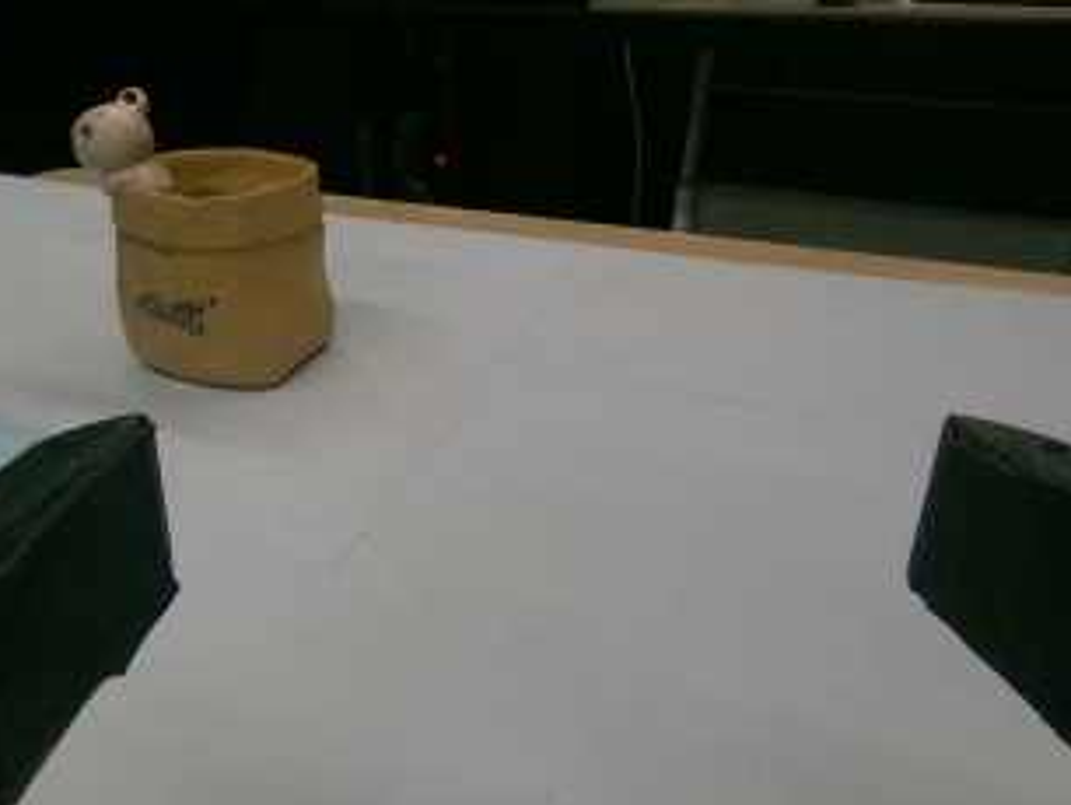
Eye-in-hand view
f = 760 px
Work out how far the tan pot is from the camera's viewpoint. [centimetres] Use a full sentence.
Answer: The scene depth at the tan pot is 26.5 cm.
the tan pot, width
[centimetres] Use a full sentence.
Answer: To grasp the tan pot, the gripper must open about 7.8 cm.
